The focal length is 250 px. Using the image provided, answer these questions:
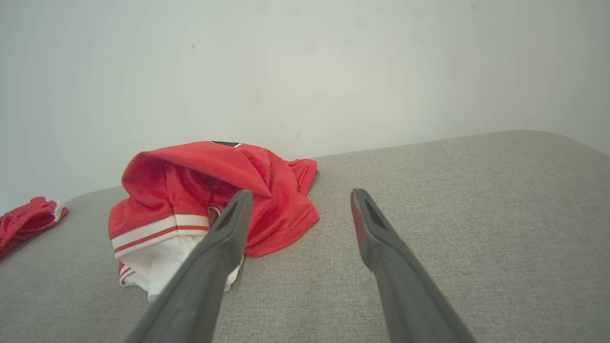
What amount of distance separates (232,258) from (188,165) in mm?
162

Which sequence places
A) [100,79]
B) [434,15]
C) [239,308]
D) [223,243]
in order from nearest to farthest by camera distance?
[223,243], [239,308], [434,15], [100,79]

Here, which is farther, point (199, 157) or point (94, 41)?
point (94, 41)

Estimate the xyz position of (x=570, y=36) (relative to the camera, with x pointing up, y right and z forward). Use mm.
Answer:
(267, 520, 456)

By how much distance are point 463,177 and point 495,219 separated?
0.083 m

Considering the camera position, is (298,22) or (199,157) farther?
(298,22)

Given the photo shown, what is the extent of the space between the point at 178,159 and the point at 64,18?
66.8 centimetres

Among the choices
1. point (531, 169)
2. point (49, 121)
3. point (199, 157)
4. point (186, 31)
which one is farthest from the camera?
point (49, 121)

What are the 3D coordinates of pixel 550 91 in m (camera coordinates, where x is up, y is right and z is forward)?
(0.172, 0.523, 0.500)

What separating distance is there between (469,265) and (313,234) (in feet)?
0.474

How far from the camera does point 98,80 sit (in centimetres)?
63.0

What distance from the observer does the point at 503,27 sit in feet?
1.546

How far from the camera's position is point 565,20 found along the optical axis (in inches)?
17.58

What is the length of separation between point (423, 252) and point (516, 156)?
0.239m

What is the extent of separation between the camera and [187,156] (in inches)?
8.78

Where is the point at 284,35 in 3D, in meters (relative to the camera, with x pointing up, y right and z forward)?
(0.283, -0.041, 0.534)

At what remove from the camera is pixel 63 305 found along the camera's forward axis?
246 millimetres

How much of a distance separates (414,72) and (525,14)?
217 mm

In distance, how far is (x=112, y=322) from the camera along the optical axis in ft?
0.710

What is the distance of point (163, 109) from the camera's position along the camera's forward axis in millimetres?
639

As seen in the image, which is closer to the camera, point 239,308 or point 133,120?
point 239,308

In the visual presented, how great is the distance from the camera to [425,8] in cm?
47.9

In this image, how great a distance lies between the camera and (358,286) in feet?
0.643
